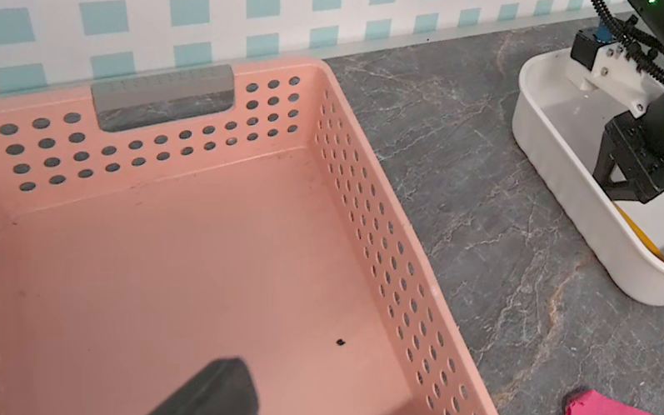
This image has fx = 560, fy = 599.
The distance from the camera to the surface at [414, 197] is 48 cm.
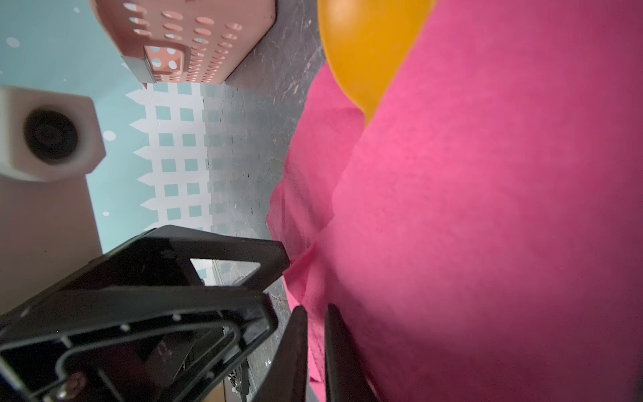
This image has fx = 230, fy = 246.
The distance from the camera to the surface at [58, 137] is 9 cm.
